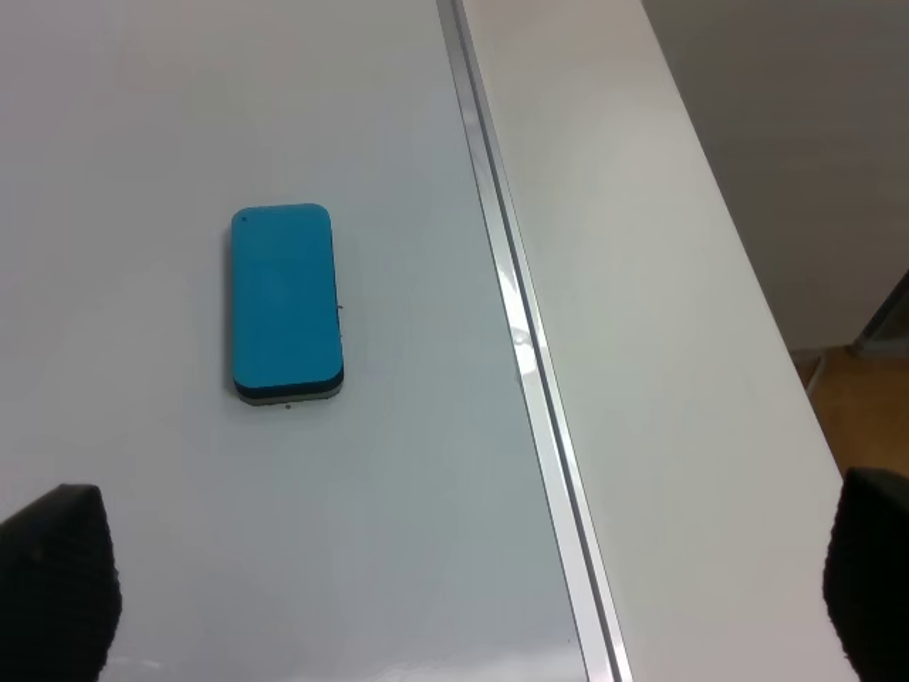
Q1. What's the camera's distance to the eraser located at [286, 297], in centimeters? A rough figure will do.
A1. ~43 centimeters

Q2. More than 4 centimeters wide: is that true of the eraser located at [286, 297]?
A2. Yes

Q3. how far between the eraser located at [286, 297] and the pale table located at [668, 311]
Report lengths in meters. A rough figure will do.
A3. ~0.20 meters

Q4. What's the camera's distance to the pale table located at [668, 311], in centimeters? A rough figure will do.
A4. ~47 centimeters

